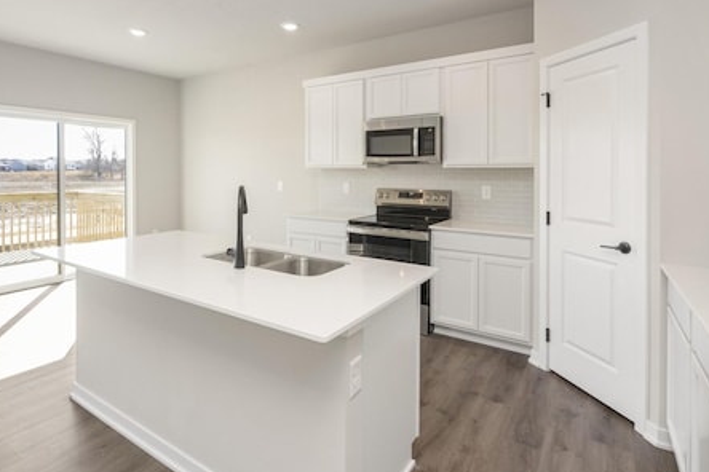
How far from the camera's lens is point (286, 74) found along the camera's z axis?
499 cm

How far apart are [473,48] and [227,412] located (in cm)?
357

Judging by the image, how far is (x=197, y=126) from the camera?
5950mm

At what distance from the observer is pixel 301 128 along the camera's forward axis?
4964 millimetres

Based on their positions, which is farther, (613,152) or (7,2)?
(7,2)

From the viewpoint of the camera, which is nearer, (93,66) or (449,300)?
(449,300)

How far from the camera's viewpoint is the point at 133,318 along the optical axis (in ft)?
6.91

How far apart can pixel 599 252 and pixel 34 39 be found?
538cm

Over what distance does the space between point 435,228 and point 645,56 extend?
180cm

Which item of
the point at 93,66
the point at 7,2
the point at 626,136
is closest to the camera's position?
the point at 626,136

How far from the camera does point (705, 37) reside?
2.07 metres

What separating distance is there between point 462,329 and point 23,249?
190 inches

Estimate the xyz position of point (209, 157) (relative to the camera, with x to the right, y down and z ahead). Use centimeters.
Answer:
(-209, -115, 586)

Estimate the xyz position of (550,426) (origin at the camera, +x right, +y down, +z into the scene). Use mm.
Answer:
(1033, 1006, 2477)

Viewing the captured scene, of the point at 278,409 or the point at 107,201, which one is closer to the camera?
the point at 278,409

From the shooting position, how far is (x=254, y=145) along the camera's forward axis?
5.40 m

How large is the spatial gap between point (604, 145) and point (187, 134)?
5.41 metres

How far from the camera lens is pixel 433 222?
3.97 metres

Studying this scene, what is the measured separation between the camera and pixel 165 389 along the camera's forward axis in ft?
6.64

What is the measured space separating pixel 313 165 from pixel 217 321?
10.1 feet

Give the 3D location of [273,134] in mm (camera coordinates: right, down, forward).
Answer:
(-1036, -1300, 5213)

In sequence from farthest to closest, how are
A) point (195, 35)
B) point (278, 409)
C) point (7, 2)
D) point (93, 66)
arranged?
point (93, 66)
point (195, 35)
point (7, 2)
point (278, 409)

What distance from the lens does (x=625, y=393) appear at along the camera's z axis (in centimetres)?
253
